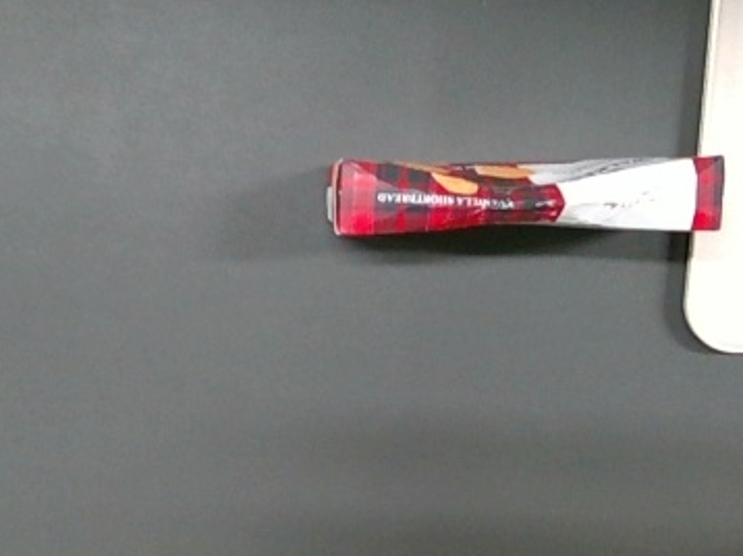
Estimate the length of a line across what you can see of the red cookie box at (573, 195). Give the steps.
Real size ≈ 21.1 cm
Opposite edges: (326, 199), (723, 194)
Size in pixels = √((723 − 326)² + (199 − 194)²) = 397 px
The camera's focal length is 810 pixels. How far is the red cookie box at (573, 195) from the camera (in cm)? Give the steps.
Depth = focal length × real size / size in pixels = 810 × 21.1 / 397 = 43.1 cm
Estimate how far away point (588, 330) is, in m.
0.54
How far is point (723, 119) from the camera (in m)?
0.51
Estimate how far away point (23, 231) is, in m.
0.54
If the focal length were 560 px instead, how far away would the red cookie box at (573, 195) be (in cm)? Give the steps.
Depth = focal length × real size / size in pixels = 560 × 21.1 / 397 = 29.8 cm
